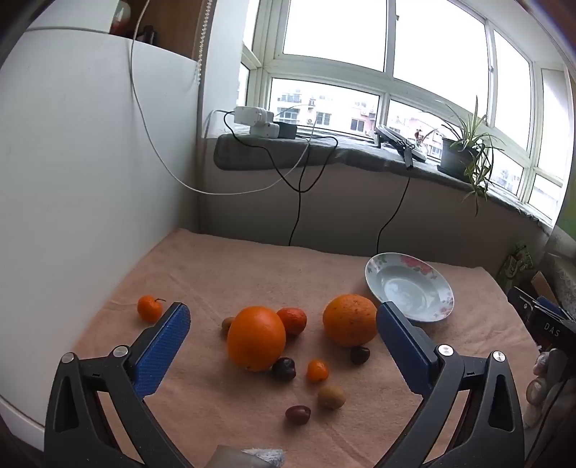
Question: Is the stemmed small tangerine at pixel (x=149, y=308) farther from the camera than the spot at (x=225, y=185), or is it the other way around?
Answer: spot at (x=225, y=185)

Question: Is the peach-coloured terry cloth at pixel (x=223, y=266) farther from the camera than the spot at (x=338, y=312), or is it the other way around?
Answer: peach-coloured terry cloth at pixel (x=223, y=266)

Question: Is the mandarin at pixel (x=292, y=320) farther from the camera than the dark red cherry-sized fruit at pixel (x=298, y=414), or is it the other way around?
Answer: mandarin

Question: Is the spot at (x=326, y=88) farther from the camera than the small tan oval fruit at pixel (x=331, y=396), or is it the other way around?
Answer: spot at (x=326, y=88)

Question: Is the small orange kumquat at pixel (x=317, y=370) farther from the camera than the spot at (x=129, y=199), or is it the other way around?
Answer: spot at (x=129, y=199)

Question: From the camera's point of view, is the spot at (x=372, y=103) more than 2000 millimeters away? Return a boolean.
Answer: False

